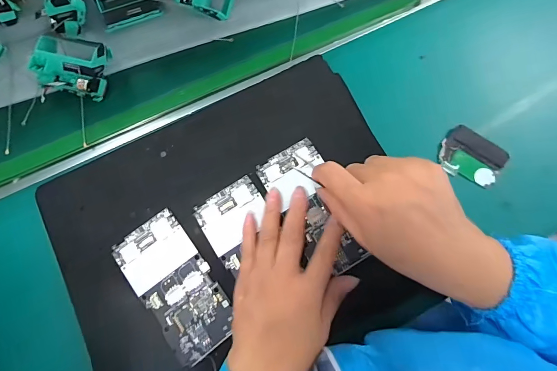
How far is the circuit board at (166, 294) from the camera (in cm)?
32.1
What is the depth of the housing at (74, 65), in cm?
37.2
